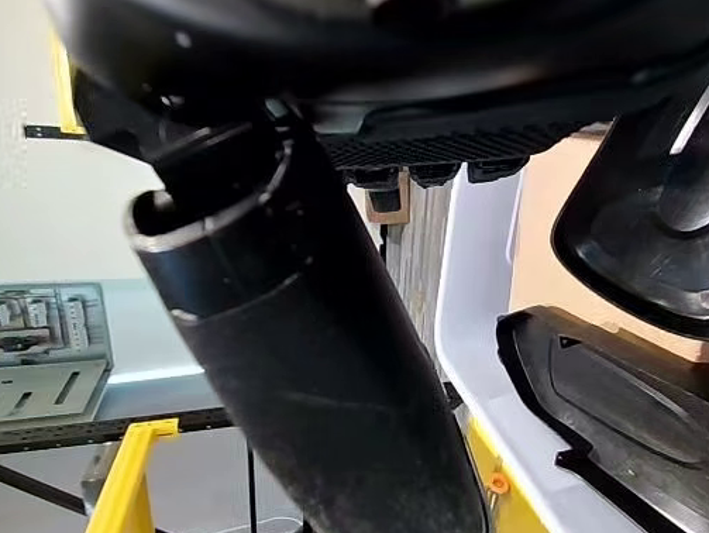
**Question:** How much extra distance from the camera does the spot at (670, 247) have compared with the spot at (443, 470)? Give it in millimeters. Spell it out.
**Answer:** two hundred ten millimetres

**Question:** Is the spot at (185, 319) at less than 130 millimetres from the camera?
**Answer:** yes

**Question:** From the camera's viewpoint, is the spot at (398, 76) closer in than the spot at (644, 199)?
**Answer:** yes

